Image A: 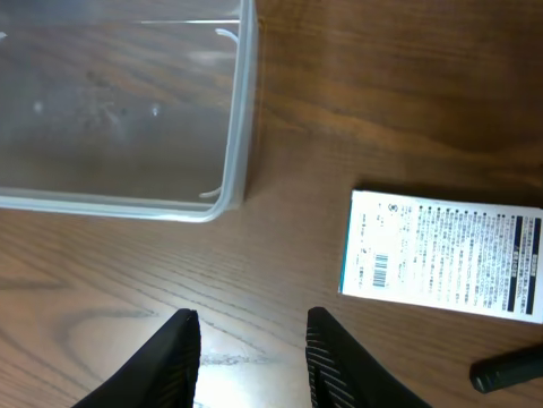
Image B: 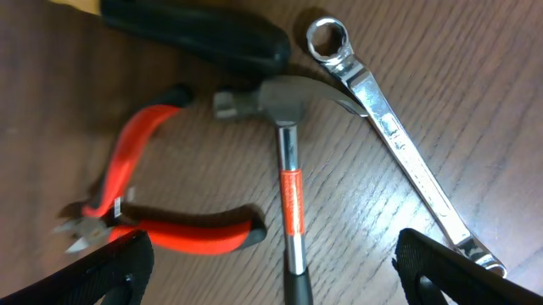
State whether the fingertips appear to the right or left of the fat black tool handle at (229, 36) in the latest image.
right

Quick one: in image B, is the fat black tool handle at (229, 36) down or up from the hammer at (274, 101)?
up

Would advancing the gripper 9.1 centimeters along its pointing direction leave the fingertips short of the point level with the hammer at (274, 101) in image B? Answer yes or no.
no

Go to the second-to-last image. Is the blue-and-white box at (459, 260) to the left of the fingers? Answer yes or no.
no

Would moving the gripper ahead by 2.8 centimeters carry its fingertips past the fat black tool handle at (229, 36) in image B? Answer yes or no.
no

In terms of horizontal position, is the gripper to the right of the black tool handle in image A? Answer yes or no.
no

